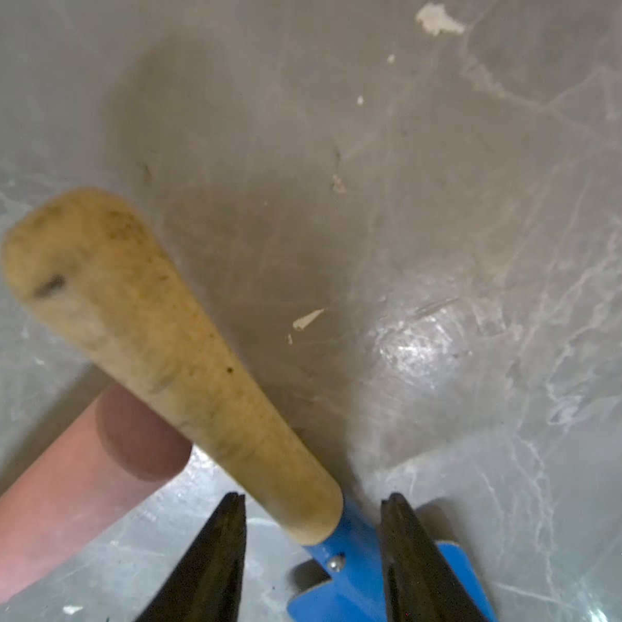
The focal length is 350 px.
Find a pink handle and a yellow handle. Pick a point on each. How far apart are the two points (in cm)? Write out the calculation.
Pink handle: at (118, 452), depth ≈ 7.6 cm
Yellow handle: at (91, 273), depth ≈ 5.2 cm
Difference across the image ≈ 3.5 cm
Depth difference = 7.6 - 5.2 = 2.4 cm
Distance = sqrt(difference across the image^2 + depth difference^2) = sqrt(3.5^2 + 2.4^2) = 4.2 cm
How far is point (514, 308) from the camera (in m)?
0.09
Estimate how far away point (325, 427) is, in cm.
10.3
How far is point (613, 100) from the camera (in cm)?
7.9
